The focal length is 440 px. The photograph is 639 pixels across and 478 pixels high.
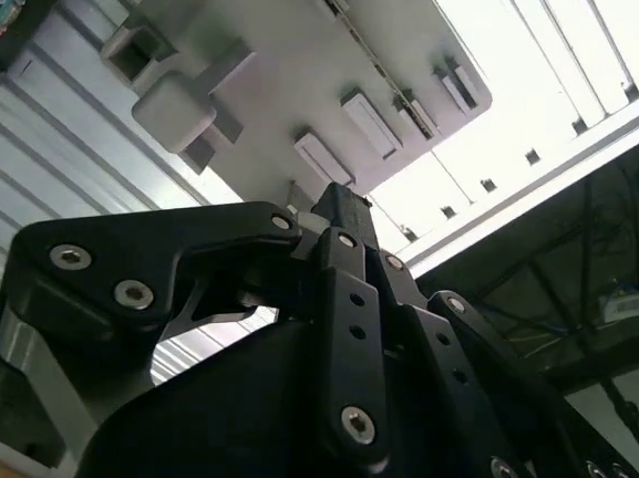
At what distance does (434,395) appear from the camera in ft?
0.268

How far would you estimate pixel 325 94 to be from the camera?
324mm

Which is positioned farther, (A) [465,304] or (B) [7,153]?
(B) [7,153]

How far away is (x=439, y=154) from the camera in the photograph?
1.173 ft

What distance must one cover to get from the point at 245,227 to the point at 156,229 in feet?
0.074

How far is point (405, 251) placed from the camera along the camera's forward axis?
0.409 meters

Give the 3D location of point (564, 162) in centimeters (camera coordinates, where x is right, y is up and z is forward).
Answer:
(19.9, 6.3, 35.6)

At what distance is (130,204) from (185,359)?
0.200m

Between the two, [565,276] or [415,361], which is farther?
[565,276]

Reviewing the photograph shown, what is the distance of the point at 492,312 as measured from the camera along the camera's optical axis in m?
1.423

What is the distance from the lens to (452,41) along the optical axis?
0.994 feet

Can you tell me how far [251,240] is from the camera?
10.5 centimetres

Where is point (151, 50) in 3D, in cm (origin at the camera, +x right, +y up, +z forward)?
(-11.9, 13.4, 30.4)

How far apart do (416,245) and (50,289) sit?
0.362 m

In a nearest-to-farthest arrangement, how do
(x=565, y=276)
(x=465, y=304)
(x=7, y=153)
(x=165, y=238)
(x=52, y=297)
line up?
1. (x=52, y=297)
2. (x=165, y=238)
3. (x=465, y=304)
4. (x=7, y=153)
5. (x=565, y=276)

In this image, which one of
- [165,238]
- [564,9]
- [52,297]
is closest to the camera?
[52,297]

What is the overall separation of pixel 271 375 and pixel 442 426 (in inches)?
1.21

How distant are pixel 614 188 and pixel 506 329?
544mm

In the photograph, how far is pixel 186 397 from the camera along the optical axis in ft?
0.216

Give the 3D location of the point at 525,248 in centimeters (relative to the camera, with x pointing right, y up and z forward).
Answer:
(62.4, -2.8, 133.3)

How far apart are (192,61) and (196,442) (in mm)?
310

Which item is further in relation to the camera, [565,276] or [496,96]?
[565,276]

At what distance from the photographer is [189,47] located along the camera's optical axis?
1.018 ft
